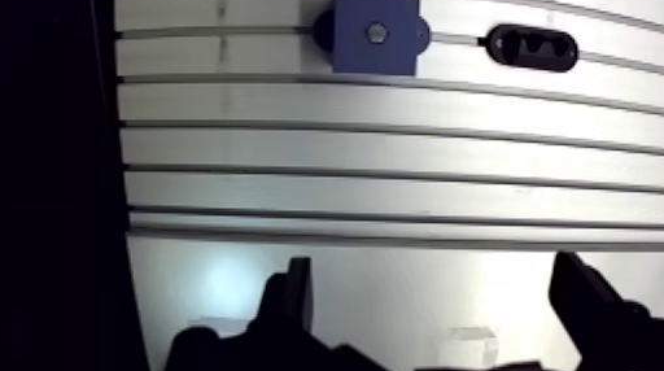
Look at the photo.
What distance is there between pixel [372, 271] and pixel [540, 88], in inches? 11.0
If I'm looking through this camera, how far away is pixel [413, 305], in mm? 578
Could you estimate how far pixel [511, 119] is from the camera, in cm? 51.4
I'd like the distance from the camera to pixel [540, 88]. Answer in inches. 19.7
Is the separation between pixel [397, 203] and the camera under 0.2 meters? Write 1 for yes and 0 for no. 0
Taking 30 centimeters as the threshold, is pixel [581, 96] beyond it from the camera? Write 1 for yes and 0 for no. 1
